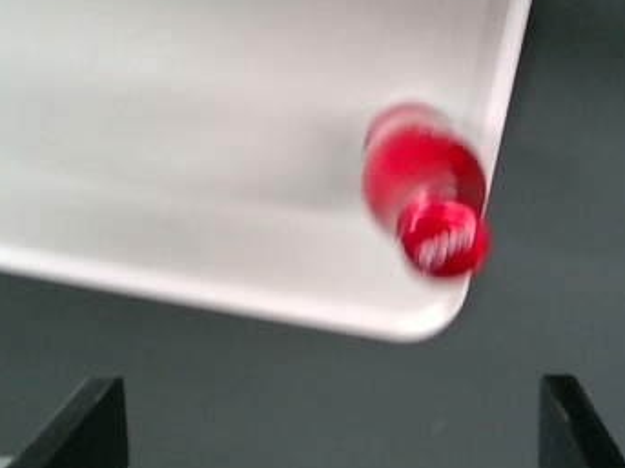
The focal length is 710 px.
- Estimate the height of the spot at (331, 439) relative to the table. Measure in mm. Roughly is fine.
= 0
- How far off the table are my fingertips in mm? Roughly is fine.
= 239
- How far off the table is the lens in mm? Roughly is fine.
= 383
